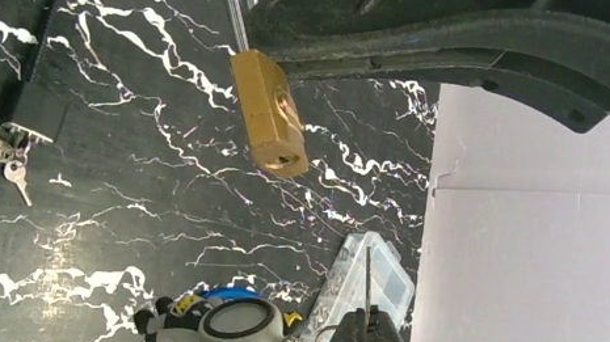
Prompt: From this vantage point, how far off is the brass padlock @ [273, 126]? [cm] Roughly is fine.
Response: roughly 14 cm

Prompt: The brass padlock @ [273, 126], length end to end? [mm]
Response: roughly 35 mm

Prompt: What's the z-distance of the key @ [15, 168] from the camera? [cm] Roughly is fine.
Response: roughly 39 cm

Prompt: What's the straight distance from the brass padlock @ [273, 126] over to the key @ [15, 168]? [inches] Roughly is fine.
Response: roughly 13 in

